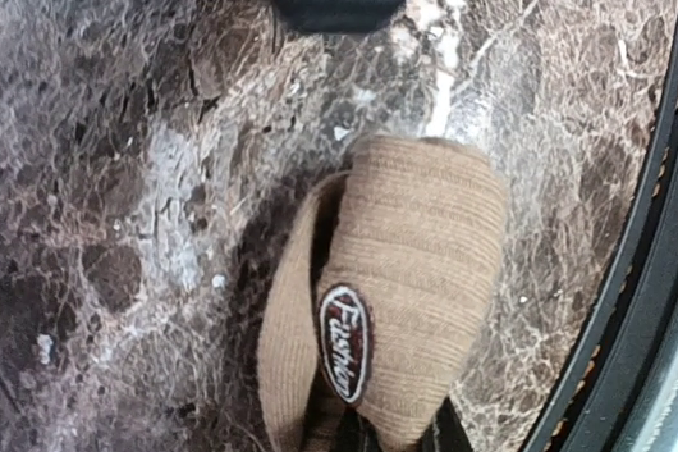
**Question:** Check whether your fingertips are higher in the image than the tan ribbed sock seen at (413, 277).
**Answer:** no

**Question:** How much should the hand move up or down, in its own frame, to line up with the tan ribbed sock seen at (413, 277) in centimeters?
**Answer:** up: 3.7

